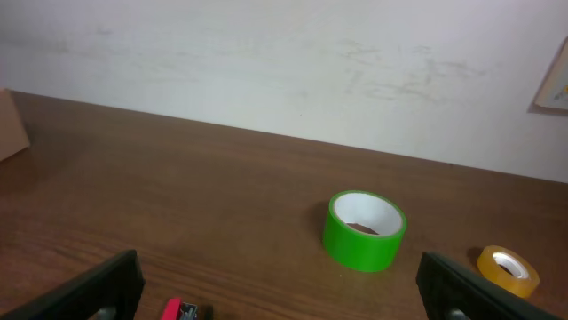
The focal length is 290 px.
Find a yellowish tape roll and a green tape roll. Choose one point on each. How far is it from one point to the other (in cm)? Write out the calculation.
Yellowish tape roll: pixel (519, 280), depth ≈ 30.7 cm
Green tape roll: pixel (364, 250), depth ≈ 30.7 cm
Offset across the image ≈ 17.1 cm
Depth offset = 30.7 − 30.7 = 0.0 cm
Straight-line distance = √(offset across the image² + depth offset²) = √(17.1² + 0.0²) = 17.1 cm
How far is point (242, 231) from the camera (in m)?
0.363
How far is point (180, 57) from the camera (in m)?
0.619
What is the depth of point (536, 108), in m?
0.528
